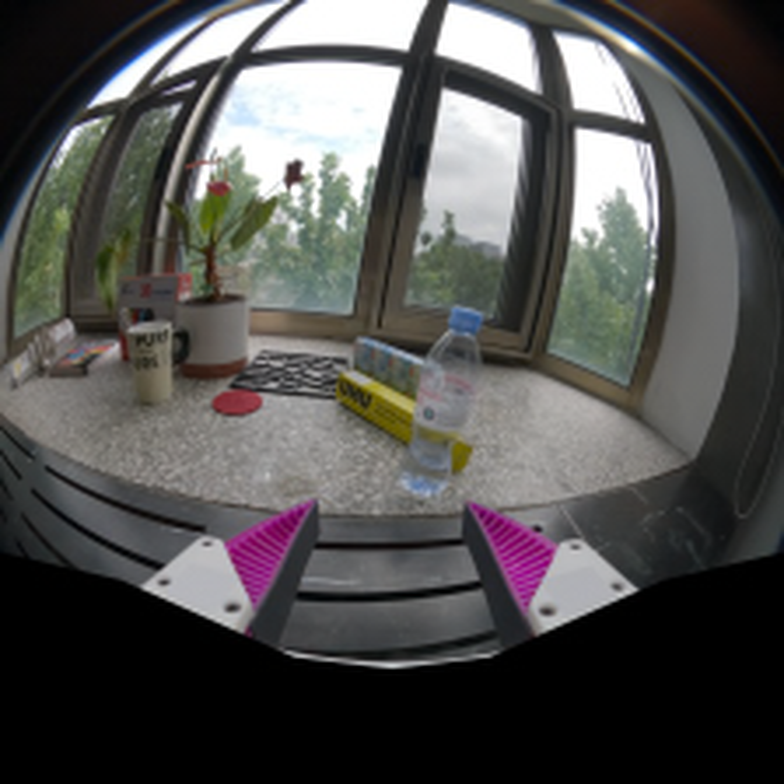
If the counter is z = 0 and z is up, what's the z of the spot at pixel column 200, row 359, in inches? Approx. 1.6 inches
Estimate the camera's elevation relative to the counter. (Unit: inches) Approx. 9.4 inches
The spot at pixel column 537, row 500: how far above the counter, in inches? Approx. 0.0 inches
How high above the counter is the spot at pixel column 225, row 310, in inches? Approx. 5.4 inches
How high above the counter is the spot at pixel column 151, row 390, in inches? Approx. 1.1 inches
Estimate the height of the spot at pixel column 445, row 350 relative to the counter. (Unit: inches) Approx. 6.9 inches
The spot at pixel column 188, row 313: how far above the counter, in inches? Approx. 5.2 inches
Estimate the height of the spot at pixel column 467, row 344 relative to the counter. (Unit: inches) Approx. 7.2 inches
